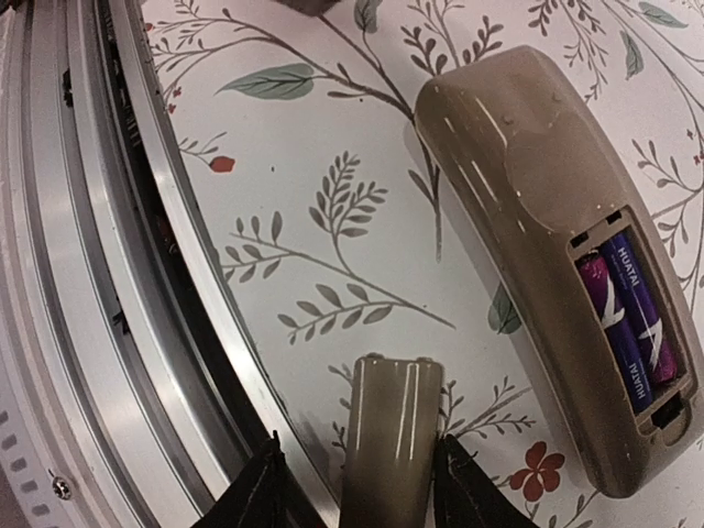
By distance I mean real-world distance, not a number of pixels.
distance from pixel x=234, y=86 to pixel x=447, y=512 - 0.14 m
distance from pixel x=317, y=77 to pixel x=419, y=66 - 0.03 m
distance from pixel x=574, y=371 to pixel x=79, y=283 - 0.16 m
